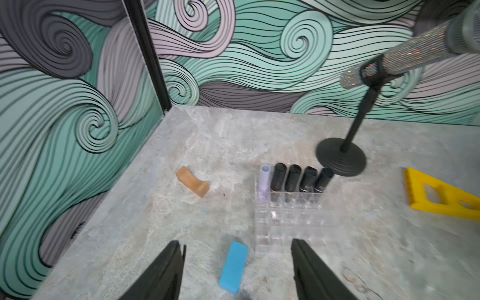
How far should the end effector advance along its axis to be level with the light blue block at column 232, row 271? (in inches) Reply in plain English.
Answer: The gripper's remaining advance to be level with the light blue block at column 232, row 271 is 3.1in.
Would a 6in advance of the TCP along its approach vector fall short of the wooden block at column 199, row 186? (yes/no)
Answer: yes
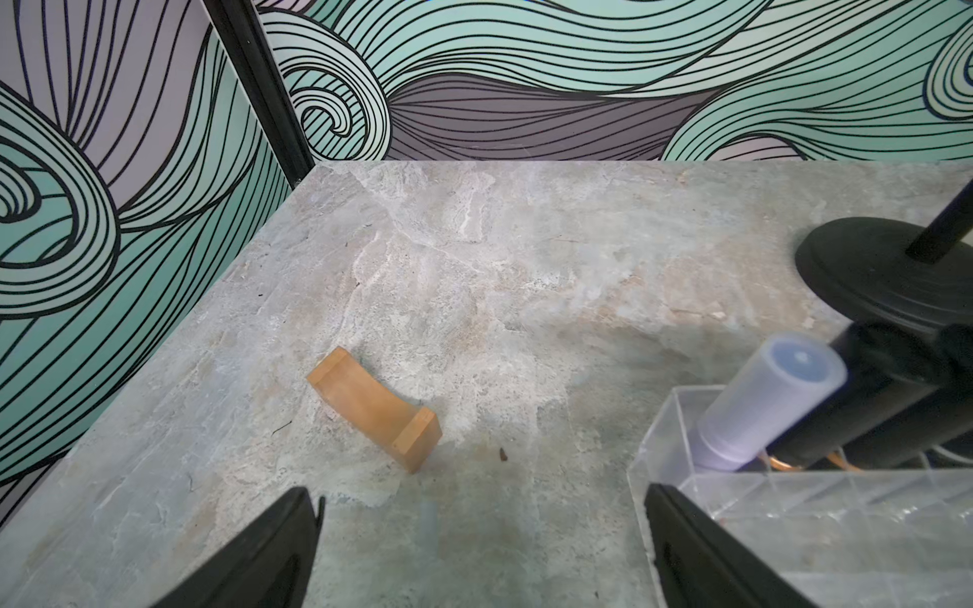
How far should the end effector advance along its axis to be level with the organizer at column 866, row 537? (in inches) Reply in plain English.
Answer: The gripper's remaining advance to be level with the organizer at column 866, row 537 is 1.1in.
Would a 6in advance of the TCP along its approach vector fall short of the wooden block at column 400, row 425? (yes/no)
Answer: no
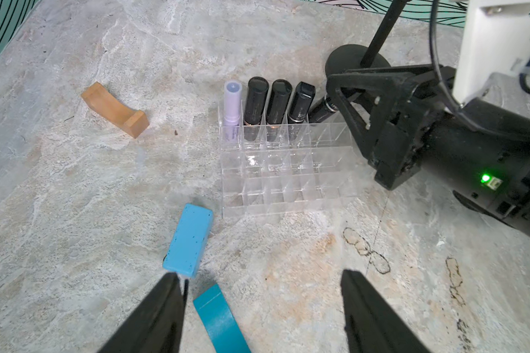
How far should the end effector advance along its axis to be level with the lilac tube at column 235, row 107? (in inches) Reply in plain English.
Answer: The gripper's remaining advance to be level with the lilac tube at column 235, row 107 is 7.5in.
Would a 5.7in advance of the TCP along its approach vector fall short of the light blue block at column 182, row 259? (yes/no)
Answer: no
